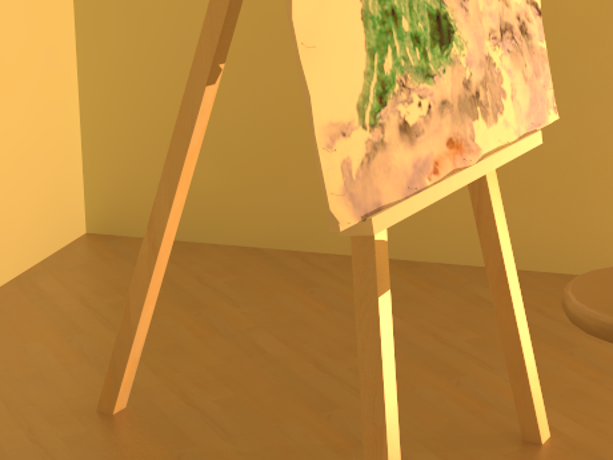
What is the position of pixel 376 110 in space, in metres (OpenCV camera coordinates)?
(0.12, -0.21, 2.04)

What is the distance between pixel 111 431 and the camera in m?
2.88

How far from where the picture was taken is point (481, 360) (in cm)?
324

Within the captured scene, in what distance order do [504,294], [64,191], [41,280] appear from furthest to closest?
[64,191], [41,280], [504,294]

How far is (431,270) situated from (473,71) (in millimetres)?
1652

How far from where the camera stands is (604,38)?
3663mm

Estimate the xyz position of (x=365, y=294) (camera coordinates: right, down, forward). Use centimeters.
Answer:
(11, 12, 214)

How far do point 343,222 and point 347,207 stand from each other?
0.04 m

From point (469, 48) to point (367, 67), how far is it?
428mm

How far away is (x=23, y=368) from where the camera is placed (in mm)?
3237

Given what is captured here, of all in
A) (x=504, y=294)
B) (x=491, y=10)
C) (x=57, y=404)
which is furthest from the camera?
(x=57, y=404)

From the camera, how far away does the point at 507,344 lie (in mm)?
2704

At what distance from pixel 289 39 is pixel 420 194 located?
6.36 feet

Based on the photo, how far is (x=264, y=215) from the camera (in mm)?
4173

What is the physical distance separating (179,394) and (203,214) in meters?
1.27

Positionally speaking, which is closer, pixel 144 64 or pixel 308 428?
pixel 308 428

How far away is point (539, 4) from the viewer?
2698mm

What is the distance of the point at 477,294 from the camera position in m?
3.74

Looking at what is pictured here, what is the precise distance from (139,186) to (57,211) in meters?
0.30

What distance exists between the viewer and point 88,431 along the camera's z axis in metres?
2.88

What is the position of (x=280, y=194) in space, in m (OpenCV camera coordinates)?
(-0.09, -0.13, 4.13)

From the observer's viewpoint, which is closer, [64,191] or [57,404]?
[57,404]

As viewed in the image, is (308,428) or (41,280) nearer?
(308,428)
